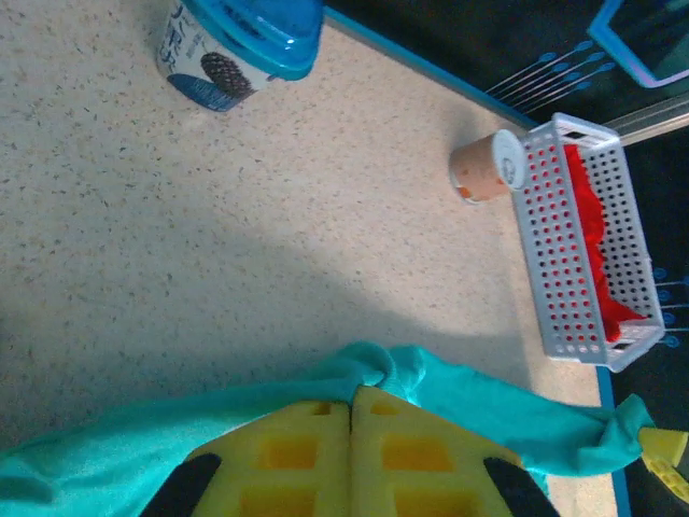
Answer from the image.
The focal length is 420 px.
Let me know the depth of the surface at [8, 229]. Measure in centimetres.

Roughly 23.5 cm.

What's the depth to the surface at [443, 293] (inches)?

Roughly 18.3 in.

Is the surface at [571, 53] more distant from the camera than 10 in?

Yes.

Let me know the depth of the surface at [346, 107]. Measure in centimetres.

Roughly 42.2 cm.

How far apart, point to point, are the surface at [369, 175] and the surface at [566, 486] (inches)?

Roughly 19.5 in.

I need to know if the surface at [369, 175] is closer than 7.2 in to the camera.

No.

